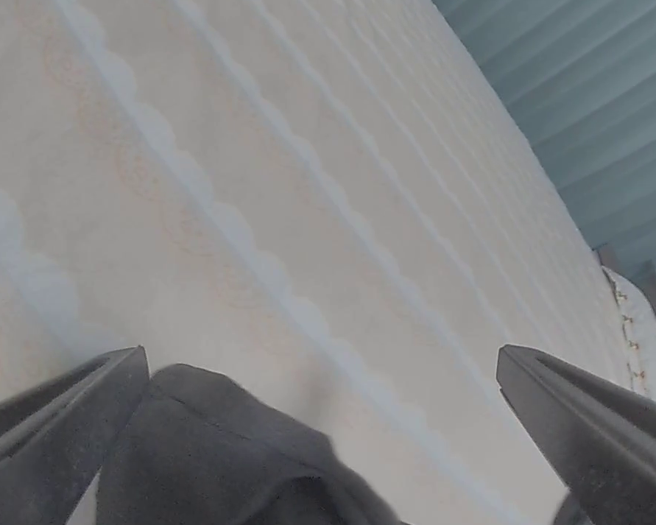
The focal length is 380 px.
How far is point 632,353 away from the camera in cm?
90.1

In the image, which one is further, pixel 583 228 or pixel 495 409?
pixel 583 228

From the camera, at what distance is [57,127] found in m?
0.118

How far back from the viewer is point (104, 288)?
0.120 meters

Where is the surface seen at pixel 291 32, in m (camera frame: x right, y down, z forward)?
(-0.028, -0.174, 0.256)

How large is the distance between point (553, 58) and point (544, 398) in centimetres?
141.2

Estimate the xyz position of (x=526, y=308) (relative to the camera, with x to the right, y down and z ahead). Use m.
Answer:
(0.224, 0.060, 0.415)

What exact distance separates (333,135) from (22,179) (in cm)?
18.8

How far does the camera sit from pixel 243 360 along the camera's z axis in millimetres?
149

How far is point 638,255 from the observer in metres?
1.356

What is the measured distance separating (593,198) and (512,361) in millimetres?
1575

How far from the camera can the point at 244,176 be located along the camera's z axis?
180mm

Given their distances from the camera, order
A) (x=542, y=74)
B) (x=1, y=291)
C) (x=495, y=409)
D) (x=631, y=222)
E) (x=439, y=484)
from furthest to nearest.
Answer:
(x=631, y=222) > (x=542, y=74) > (x=495, y=409) > (x=439, y=484) > (x=1, y=291)

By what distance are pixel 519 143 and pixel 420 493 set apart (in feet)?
2.884

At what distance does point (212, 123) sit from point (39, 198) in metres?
0.092

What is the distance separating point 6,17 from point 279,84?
0.521 feet

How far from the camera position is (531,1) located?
0.979 metres

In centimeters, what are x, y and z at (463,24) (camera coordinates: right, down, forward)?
(48.5, -80.3, 111.4)

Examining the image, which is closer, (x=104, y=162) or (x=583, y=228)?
(x=104, y=162)

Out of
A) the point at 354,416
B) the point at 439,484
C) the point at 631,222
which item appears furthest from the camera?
the point at 631,222

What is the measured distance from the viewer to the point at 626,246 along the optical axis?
135.4 centimetres

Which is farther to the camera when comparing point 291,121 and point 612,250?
point 612,250

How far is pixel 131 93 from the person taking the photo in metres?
0.144
